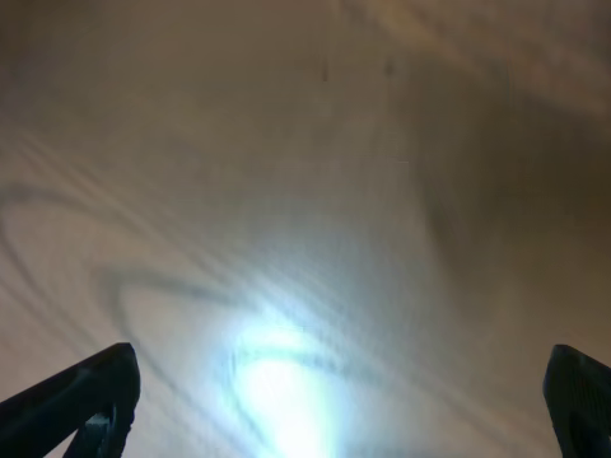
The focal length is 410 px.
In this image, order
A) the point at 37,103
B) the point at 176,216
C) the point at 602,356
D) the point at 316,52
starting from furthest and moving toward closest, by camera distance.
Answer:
the point at 37,103 > the point at 176,216 > the point at 316,52 > the point at 602,356

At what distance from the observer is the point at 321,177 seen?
0.804 feet

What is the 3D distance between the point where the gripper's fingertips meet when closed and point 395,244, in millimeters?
146

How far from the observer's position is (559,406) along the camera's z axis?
0.086 m

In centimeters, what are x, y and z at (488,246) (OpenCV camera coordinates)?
(10.0, 0.9, 21.8)

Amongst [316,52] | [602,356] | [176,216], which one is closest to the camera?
[602,356]

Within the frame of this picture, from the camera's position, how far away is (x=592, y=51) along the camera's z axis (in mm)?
206

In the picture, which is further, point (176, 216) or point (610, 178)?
point (176, 216)

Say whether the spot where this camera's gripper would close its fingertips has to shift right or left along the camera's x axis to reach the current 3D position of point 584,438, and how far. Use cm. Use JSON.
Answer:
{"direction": "right", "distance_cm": 4.9}

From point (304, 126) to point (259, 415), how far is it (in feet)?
0.576

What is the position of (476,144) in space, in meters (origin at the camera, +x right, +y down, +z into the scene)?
(0.095, -0.047, 0.221)

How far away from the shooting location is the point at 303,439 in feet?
0.795

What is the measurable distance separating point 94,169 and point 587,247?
1.000 feet

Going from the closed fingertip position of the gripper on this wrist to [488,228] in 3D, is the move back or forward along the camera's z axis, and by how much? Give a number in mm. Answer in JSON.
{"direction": "forward", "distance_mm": 123}

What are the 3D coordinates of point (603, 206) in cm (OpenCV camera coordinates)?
(15.6, -1.2, 20.2)

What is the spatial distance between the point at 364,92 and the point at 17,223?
256mm

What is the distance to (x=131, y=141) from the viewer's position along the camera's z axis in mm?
282

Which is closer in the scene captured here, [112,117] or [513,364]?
[513,364]

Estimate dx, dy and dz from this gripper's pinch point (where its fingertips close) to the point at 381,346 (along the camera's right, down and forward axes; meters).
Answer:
(0.036, 0.032, 0.137)

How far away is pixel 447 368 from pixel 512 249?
7.4 centimetres

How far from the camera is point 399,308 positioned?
23.0 cm

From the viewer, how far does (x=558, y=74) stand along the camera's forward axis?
211 millimetres

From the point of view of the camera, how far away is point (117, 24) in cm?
28.8

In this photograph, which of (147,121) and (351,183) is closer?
(351,183)

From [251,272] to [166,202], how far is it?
0.240 feet

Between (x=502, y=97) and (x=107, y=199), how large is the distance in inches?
9.99

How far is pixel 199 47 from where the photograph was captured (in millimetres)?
271
